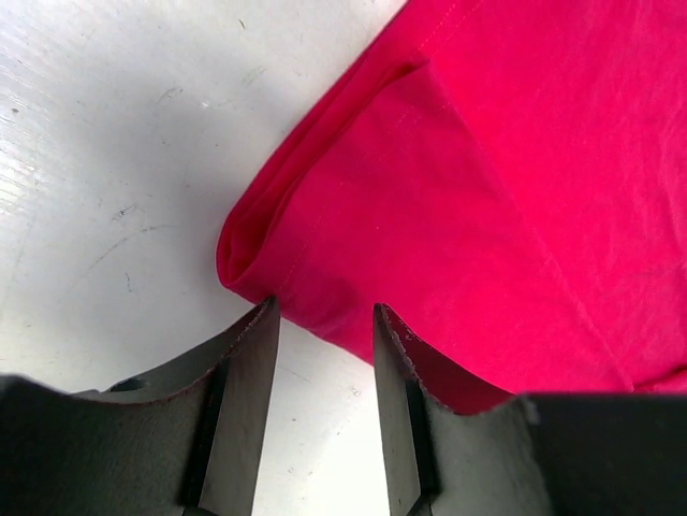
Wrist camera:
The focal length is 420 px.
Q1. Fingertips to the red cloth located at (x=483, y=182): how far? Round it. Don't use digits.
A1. Eleven centimetres.

